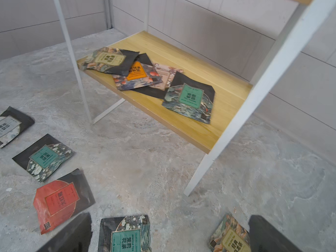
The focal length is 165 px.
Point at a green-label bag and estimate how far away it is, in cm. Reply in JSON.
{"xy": [191, 95], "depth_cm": 28.6}
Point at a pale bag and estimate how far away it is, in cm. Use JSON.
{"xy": [164, 74], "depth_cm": 31.6}
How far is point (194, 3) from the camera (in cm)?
51.1
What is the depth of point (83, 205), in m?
0.317
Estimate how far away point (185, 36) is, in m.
0.581
